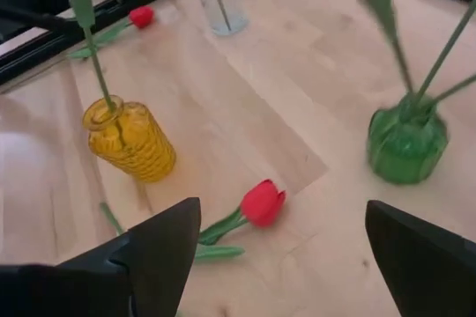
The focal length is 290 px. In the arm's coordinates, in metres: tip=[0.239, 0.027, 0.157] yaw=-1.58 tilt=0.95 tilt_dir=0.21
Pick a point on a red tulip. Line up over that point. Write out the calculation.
Red tulip: at (264, 199)
Spot straight below the gripper: (328, 280)
Offset right in the image ≈ -0.049 m
Offset up in the image ≈ 0.070 m
Image right, in the arm's axes = (cos(yaw), sin(yaw)) = (cos(-1.58), sin(-1.58)) = (-0.009, -1.000)
Image up, in the arm's axes = (-sin(yaw), cos(yaw)) = (1.000, -0.009)
Move = offset right × image right + offset up × image up = -0.049 × (-0.009, -1.000) + 0.070 × (1.000, -0.009) = (0.070, 0.048) m
Goal = tip + move = (0.239, 0.027) + (0.070, 0.048) = (0.309, 0.075) m
Distance to move = √(0.070² + 0.048²) = 0.085 m
Lined up already (within 0.02 m)? 0.085 ≥ 0.02, so no
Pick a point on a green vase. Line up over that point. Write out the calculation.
Green vase: at (407, 142)
Spot straight below the gripper: (328, 280)
Offset right in the image ≈ 0.083 m
Offset up in the image ≈ 0.099 m
Image right, in the arm's axes = (cos(yaw), sin(yaw)) = (cos(-1.58), sin(-1.58)) = (-0.009, -1.000)
Image up, in the arm's axes = (-sin(yaw), cos(yaw)) = (1.000, -0.009)
Move = offset right × image right + offset up × image up = 0.083 × (-0.009, -1.000) + 0.099 × (1.000, -0.009) = (0.098, -0.084) m
Goal = tip + move = (0.239, 0.027) + (0.098, -0.084) = (0.337, -0.057) m
Distance to move = √(0.098² + (-0.084)²) = 0.129 m
Lined up already (within 0.02 m)? 0.129 ≥ 0.02, so no
